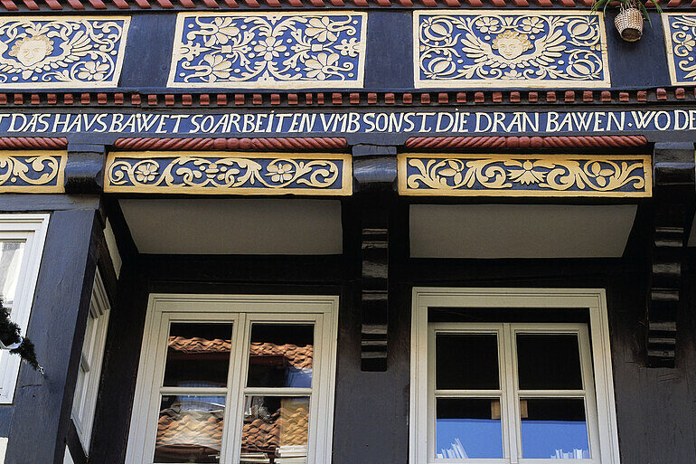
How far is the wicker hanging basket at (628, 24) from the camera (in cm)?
1020.3
